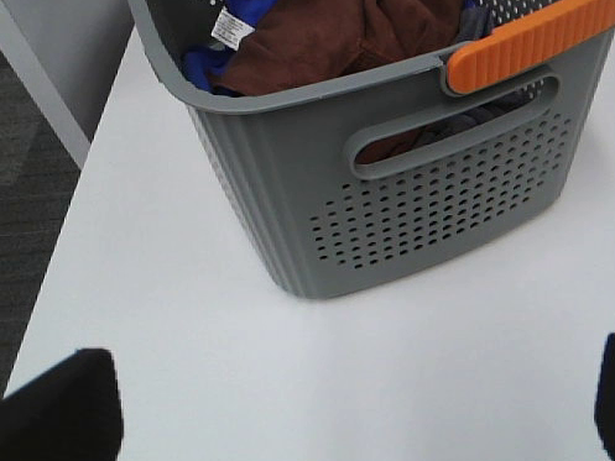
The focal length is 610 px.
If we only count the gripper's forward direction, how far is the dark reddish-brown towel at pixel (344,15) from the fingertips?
Approx. 40.7 centimetres
